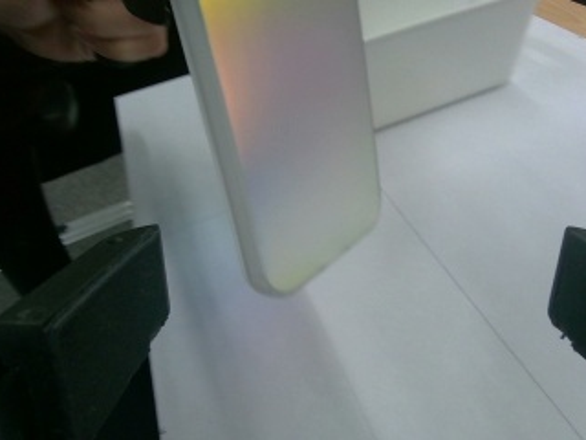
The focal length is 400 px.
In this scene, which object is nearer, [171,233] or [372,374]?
[372,374]

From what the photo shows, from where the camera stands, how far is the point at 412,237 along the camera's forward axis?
285 millimetres

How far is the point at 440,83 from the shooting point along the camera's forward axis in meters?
0.346

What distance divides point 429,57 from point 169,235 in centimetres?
26.0

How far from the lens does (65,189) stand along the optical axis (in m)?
1.617

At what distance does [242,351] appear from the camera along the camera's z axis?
0.838ft

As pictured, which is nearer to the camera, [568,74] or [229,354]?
[229,354]

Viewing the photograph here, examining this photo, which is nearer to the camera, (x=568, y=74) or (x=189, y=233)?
(x=189, y=233)

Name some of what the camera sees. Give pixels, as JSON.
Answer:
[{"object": "case", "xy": [286, 156]}]

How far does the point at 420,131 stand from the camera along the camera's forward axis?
1.177ft

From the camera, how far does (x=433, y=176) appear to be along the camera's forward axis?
320 millimetres

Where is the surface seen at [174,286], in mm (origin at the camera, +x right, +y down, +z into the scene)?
(-86, 49, 299)

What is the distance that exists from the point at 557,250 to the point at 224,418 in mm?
237

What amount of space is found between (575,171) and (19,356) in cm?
35.6

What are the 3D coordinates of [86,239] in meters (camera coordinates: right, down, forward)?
(-0.707, 0.066, 1.417)

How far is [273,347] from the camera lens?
0.829 ft

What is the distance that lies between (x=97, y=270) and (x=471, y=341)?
219 mm

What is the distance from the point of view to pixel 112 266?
0.073 meters
